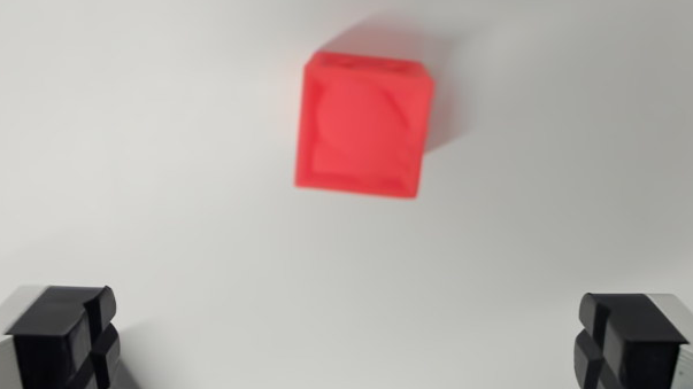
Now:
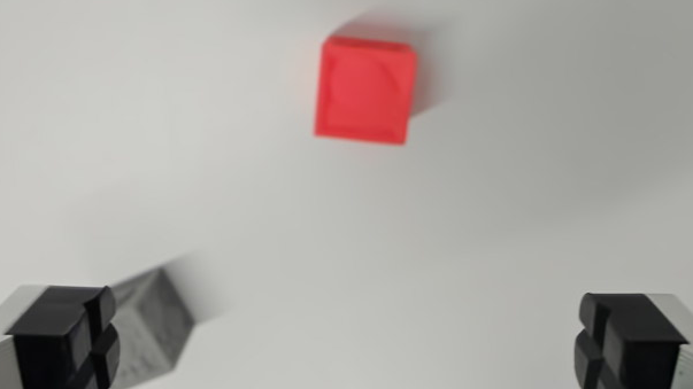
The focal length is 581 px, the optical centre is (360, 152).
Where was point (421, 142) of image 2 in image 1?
[434, 186]
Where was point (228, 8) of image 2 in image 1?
[183, 16]
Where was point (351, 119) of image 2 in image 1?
[344, 165]
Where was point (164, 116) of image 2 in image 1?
[105, 154]
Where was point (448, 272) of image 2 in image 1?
[469, 345]
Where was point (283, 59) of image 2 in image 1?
[256, 81]
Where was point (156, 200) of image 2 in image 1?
[98, 259]
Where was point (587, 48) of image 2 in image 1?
[651, 66]
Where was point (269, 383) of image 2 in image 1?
out of view
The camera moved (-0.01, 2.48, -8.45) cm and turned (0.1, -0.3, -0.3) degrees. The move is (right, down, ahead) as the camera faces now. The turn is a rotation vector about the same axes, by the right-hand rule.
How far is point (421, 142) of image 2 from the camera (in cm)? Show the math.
Match in image 1: (434, 186)
Lens distortion: small
Corrected for the turn = (434, 186) rotated by (-0.1, 0.3, 0.3) degrees = (437, 187)
Disparity in y = 187 - 142 = 45 px
Pixels from centre = 187 - 152 = 35 px
Depth = (focal length * move down - pixels from centre * move ahead) / disparity = (581 * 2.48 - 35 * (-8.45)) / 45 = (1440.88 - (-295.75)) / 45 = 1736.63 / 45 = 38.6 cm
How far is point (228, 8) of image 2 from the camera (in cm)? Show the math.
Match in image 1: (183, 16)
Lens distortion: small
Corrected for the turn = (183, 16) rotated by (-0.1, 0.3, 0.3) degrees = (187, 16)
Disparity in x = 187 - 228 = -41 px
Pixels from centre = 187 - 360 = -173 px
Depth = (focal length * move right - pixels from centre * move ahead) / disparity = (581 * (-0.01) - (-173) * (-8.45)) / (-41) = (-5.81 - 1461.85) / (-41) = -1467.66 / (-41) = 35.8 cm
